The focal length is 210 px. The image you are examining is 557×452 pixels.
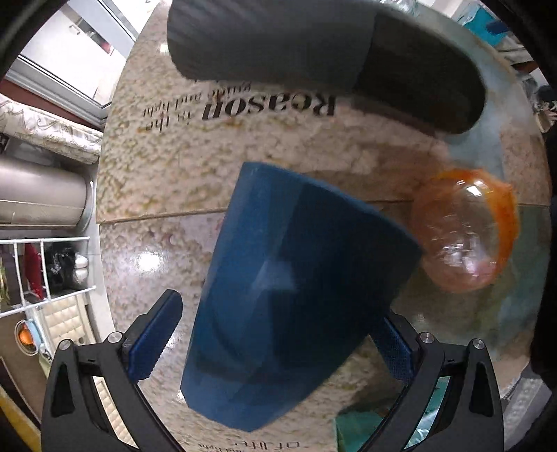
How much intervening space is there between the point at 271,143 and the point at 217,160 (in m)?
0.034

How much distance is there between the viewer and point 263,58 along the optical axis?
0.075 m

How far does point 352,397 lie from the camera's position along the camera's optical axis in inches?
4.78

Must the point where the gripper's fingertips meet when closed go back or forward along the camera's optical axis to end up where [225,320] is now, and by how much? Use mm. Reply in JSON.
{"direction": "back", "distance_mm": 69}

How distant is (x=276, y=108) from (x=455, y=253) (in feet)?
0.436

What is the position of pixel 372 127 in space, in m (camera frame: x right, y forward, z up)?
(0.065, 0.119, 0.069)

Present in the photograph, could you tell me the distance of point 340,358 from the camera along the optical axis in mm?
65

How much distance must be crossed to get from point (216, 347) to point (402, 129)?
0.545ft

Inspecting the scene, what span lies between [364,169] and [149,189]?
0.140m

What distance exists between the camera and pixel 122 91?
0.127 meters

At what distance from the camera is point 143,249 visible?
0.127 m

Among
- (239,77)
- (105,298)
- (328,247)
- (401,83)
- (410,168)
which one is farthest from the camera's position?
(105,298)

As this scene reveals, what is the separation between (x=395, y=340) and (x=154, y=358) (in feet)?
0.345

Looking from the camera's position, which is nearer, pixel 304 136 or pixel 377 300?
pixel 377 300

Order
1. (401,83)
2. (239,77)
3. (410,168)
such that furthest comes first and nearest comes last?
1. (410,168)
2. (239,77)
3. (401,83)

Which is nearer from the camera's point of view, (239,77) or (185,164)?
(239,77)

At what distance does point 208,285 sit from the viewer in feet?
0.221

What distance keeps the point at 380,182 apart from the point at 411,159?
0.108 ft

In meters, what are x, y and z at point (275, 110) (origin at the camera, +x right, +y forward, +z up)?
(0.001, 0.122, 0.078)

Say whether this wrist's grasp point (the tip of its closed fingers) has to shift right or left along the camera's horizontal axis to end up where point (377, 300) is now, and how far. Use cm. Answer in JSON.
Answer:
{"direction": "right", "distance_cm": 3.2}

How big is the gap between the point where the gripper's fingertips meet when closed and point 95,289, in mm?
1366

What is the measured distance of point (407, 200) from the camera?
0.118 meters

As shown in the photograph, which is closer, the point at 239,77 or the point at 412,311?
the point at 239,77

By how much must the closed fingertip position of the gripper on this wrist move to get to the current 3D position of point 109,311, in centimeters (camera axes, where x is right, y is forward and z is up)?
(-96.9, 78.7, -43.3)

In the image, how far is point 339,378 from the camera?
12.2 centimetres

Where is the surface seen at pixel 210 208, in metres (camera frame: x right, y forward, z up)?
(-0.038, 0.124, 0.014)

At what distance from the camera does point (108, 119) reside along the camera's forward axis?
0.128 metres
